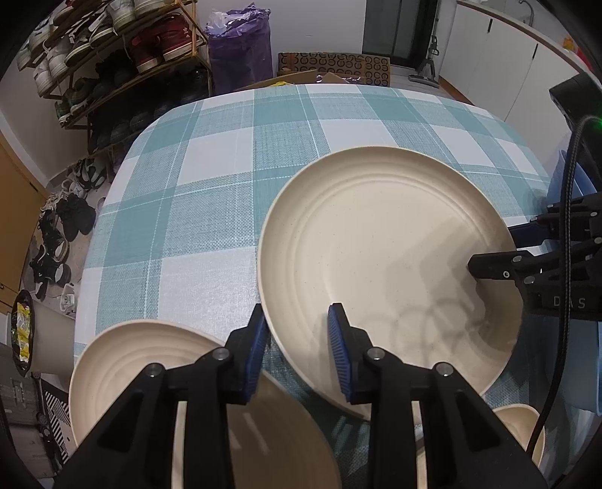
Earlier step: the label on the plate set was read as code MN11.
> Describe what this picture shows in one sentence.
A gripper reaches towards cream plates on a table with a blue and white checked cloth, while a second gripper holds the edge of one plate from the right.
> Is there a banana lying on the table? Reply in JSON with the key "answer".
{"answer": "no"}
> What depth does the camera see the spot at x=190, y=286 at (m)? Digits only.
0.149
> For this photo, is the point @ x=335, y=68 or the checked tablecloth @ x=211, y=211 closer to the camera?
checked tablecloth
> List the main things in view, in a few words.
Plates, checked tablecloth, grippers, shoes, shoe rack, purple bag
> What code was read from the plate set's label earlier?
MN11
